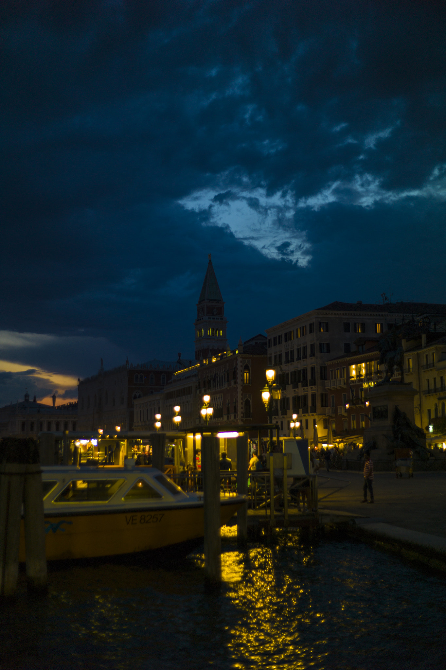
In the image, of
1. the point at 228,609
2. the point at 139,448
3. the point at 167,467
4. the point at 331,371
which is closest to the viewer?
the point at 228,609

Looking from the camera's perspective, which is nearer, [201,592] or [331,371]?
[201,592]

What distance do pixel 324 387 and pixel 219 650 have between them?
6371cm

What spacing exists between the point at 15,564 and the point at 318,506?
35.1 feet

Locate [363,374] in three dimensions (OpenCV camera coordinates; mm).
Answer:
(13714, 3875, 64438)

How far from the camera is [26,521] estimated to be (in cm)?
1138

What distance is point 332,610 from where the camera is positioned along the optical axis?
11.1m

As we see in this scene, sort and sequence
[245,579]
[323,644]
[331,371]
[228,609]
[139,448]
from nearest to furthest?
[323,644], [228,609], [245,579], [139,448], [331,371]

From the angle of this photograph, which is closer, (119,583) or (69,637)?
(69,637)

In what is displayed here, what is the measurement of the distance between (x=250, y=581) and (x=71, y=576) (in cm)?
374

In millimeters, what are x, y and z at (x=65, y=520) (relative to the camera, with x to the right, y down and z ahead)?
(-3329, 3935, 13984)

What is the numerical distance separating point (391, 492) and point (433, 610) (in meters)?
14.1

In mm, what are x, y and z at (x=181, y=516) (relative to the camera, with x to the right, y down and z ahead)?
(-924, 4073, 14812)

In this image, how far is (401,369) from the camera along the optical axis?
1553 inches

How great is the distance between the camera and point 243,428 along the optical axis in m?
17.5

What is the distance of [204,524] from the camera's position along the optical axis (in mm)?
12859

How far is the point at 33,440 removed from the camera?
461 inches

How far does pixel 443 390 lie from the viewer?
53.3 m

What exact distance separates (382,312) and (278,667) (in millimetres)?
67945

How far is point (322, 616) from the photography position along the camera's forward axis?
35.4ft

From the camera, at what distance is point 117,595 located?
1248 cm

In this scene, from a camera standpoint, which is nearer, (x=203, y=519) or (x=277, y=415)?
(x=203, y=519)

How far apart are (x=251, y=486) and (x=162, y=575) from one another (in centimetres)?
626
